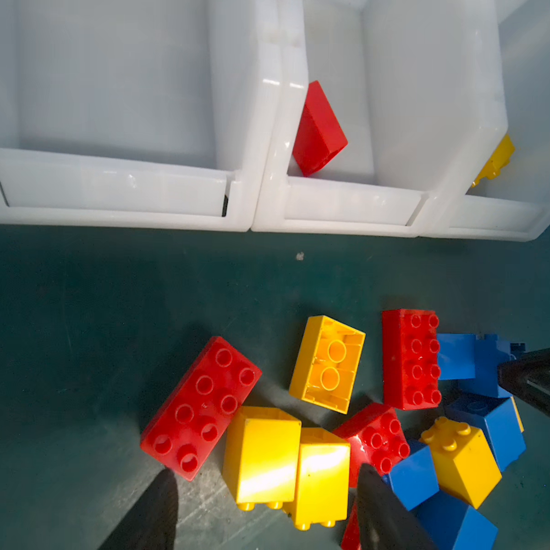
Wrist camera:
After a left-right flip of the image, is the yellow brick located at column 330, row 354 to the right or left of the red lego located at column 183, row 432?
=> left
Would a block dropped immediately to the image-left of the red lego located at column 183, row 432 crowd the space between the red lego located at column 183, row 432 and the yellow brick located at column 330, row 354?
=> no
